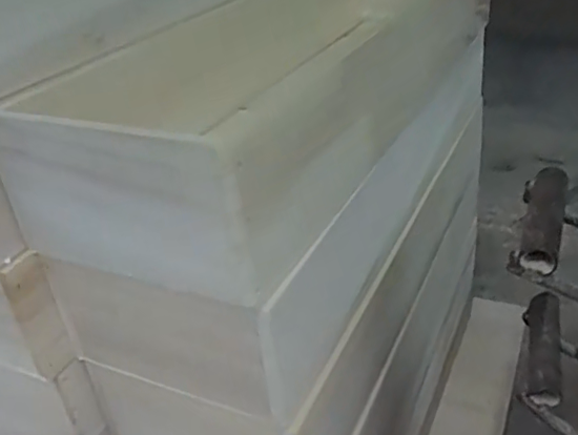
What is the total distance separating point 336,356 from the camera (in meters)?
0.395

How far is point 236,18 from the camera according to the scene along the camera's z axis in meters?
0.546

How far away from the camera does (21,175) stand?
337mm

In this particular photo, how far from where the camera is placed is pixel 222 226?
0.927 feet

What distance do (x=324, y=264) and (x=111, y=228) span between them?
0.127 metres

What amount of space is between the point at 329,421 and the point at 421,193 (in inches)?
9.23

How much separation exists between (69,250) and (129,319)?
0.055 metres

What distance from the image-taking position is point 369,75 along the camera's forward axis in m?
0.383

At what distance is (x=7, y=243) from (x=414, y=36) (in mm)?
313

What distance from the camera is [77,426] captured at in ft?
1.450

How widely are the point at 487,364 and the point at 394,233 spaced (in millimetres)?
453

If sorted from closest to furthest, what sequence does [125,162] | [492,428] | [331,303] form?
[125,162] < [331,303] < [492,428]

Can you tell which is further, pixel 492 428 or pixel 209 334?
pixel 492 428

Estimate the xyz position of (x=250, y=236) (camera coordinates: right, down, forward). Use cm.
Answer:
(-1.8, 0.9, 28.9)

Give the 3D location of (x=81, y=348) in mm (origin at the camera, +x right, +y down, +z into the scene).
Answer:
(-142, 90, 411)

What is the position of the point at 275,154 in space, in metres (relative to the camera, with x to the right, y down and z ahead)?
(-0.006, -0.030, 0.291)

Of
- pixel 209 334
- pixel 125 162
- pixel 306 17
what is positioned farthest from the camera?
pixel 306 17

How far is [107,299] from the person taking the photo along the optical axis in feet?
1.208

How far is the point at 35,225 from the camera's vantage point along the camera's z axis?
14.11 inches

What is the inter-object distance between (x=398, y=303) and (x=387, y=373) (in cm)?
6.1

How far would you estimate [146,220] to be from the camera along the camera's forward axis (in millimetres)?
298

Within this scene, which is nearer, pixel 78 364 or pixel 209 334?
pixel 209 334
